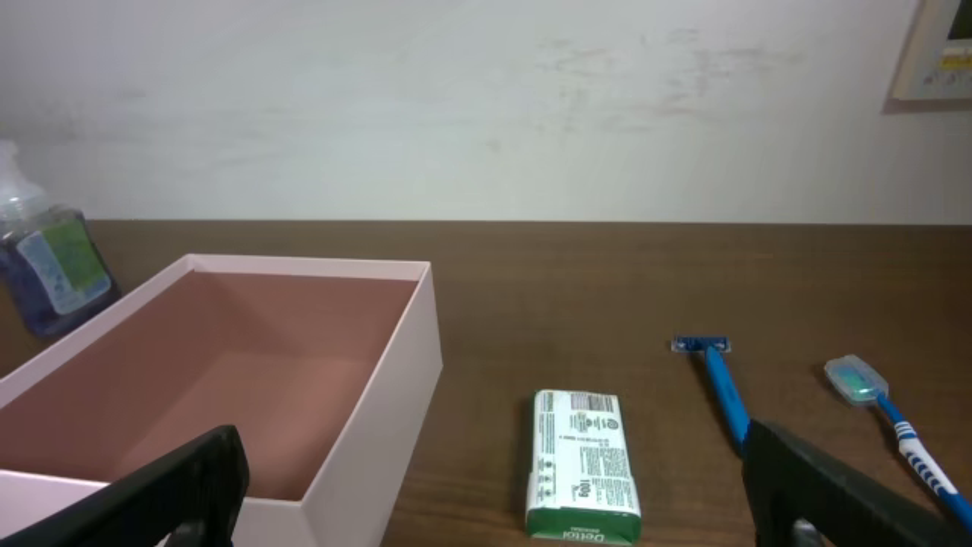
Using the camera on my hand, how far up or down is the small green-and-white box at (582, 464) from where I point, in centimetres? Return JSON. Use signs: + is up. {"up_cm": -13.3}
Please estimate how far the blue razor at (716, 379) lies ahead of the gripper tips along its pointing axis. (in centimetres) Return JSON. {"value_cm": 20.9}
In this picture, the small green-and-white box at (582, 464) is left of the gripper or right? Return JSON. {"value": "right"}
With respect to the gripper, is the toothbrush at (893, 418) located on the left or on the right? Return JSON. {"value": "right"}
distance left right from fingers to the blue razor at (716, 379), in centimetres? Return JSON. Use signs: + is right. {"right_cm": 16.2}
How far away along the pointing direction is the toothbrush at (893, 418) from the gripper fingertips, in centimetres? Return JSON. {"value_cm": 16.9}
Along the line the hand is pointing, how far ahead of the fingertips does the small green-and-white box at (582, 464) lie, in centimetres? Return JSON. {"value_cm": 12.6}
